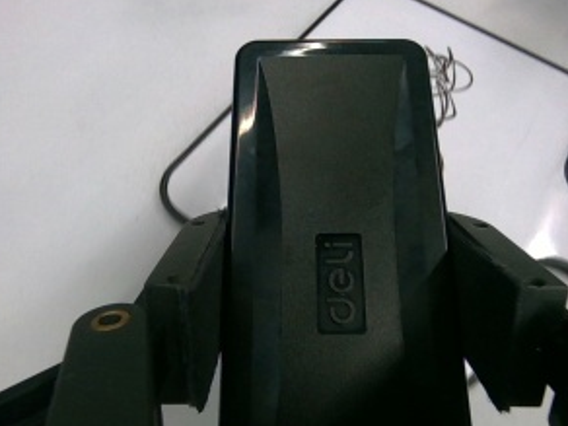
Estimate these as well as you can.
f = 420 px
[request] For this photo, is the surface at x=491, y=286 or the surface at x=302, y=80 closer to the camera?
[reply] surface at x=491, y=286
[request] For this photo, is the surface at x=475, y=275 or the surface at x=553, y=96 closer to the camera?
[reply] surface at x=475, y=275
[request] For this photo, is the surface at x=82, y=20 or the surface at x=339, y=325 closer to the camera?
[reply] surface at x=339, y=325
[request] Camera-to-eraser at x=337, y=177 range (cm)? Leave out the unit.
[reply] 8.5
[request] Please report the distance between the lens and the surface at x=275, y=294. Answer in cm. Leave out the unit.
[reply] 7.9
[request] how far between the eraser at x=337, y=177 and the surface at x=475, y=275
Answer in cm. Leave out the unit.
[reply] 3.2
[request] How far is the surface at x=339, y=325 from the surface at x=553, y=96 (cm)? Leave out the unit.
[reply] 23.1
